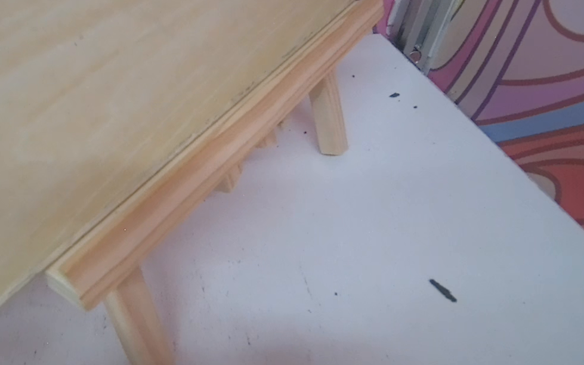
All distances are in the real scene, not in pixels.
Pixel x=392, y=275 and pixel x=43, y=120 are 19.1cm apart.
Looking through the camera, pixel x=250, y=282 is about 21.2cm away.
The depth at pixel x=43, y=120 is 9.4cm.
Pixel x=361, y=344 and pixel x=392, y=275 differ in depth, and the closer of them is pixel x=361, y=344.
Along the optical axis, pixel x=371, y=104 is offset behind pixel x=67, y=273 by 24.7cm.
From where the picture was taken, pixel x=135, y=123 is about 12.2cm away.
